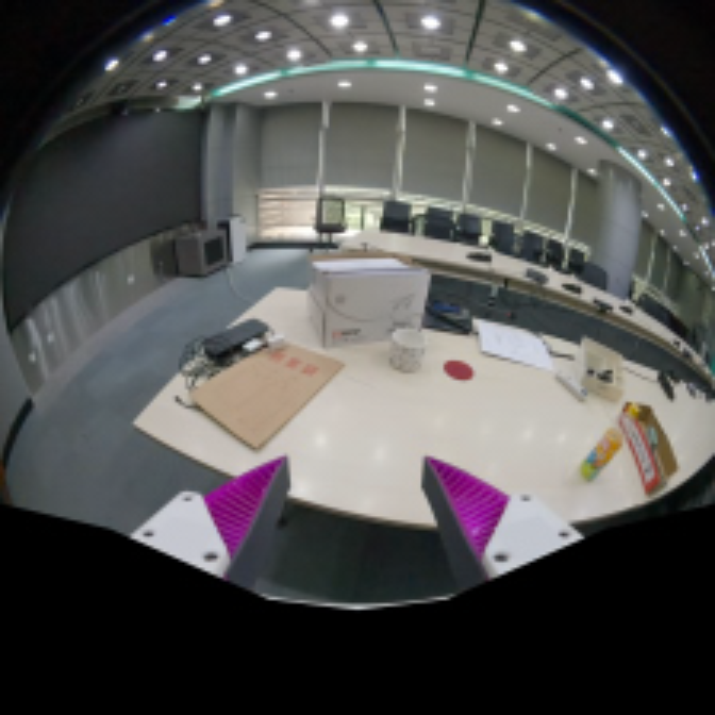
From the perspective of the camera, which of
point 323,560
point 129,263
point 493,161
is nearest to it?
point 323,560

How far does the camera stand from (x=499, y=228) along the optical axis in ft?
14.407

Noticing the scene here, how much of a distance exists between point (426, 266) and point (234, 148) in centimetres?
389.3

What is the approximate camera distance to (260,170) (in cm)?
420.8

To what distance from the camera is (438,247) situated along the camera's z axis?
2.320 m

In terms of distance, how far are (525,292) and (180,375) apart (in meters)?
2.285

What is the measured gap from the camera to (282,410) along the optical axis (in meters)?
0.584

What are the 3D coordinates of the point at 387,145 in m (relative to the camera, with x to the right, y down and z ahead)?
(0.556, -3.925, 4.047)

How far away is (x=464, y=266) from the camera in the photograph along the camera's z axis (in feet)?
6.154

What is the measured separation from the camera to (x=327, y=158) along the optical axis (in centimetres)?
421.5

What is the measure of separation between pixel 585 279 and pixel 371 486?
4015 mm

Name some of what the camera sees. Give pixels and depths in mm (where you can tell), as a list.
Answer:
- colourful packet [643,448]
- small white container [592,375]: 679 mm
- brown board [263,391]: 626 mm
- white box [368,304]: 758 mm
- long pale table [384,442]: 541 mm

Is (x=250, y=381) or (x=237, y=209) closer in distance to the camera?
(x=250, y=381)

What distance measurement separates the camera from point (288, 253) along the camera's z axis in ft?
14.914

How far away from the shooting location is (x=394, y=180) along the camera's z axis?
4.452m

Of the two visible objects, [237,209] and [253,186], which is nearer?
[237,209]

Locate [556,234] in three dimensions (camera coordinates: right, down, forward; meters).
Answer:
(4.581, -2.809, 4.694)

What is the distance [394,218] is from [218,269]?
10.076ft
